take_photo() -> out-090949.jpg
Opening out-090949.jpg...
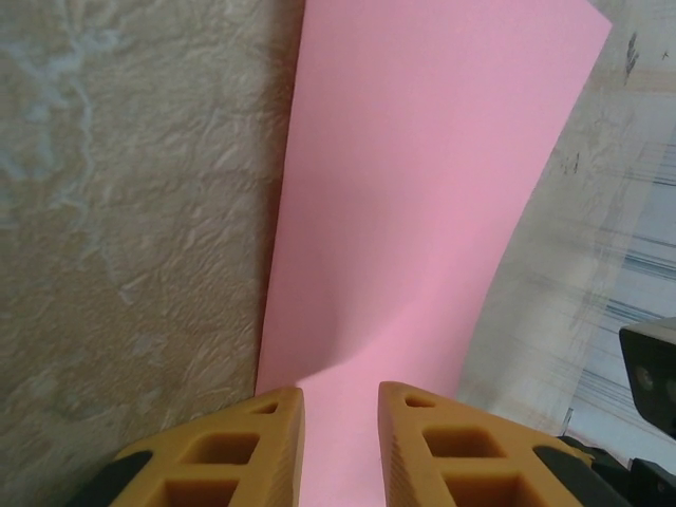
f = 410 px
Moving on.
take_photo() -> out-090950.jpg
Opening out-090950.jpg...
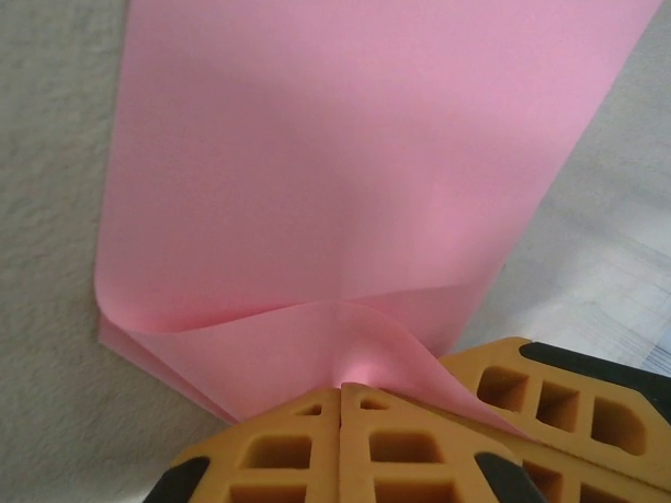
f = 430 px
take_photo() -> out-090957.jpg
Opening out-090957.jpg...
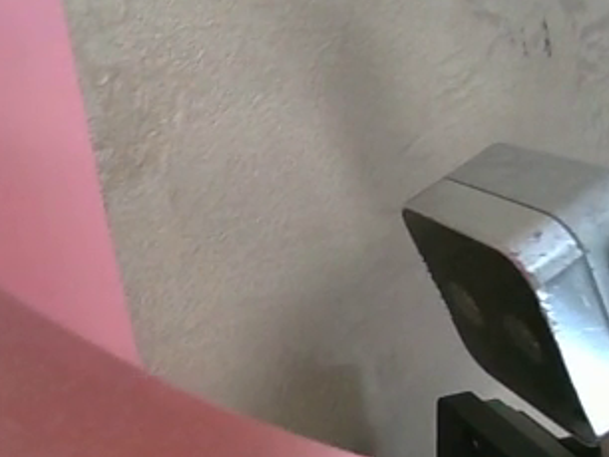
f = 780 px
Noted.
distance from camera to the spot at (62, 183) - 109mm
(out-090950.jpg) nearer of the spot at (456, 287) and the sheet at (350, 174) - the sheet at (350, 174)
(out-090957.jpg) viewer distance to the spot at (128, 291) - 120mm
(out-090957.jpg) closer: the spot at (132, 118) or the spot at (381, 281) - the spot at (132, 118)
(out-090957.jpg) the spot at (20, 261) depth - 104mm
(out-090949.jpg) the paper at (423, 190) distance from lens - 104mm
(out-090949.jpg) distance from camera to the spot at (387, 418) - 80mm
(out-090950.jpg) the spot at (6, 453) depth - 58mm
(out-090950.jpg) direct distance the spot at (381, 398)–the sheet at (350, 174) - 43mm
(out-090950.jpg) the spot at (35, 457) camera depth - 61mm
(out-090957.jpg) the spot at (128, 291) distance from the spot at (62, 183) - 20mm
